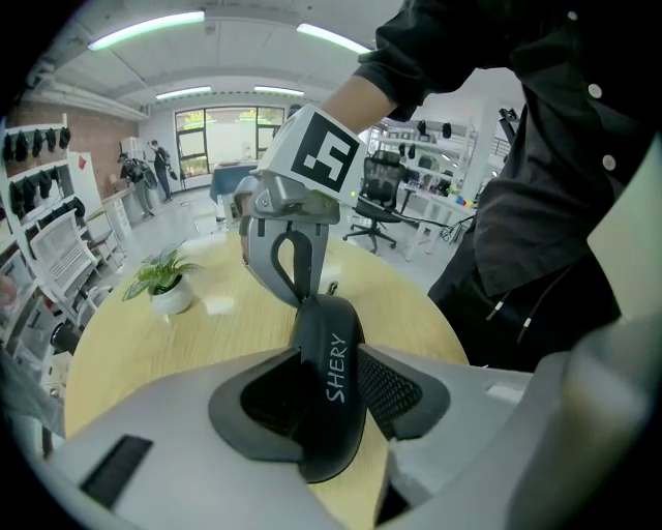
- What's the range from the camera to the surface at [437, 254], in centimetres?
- 203.1 centimetres
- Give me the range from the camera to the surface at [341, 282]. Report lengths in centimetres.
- 25.1 centimetres
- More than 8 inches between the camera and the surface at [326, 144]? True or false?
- false
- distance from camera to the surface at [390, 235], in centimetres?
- 224.1 centimetres
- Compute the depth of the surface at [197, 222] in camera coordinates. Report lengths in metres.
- 2.033 metres
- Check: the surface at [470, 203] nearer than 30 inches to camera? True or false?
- false
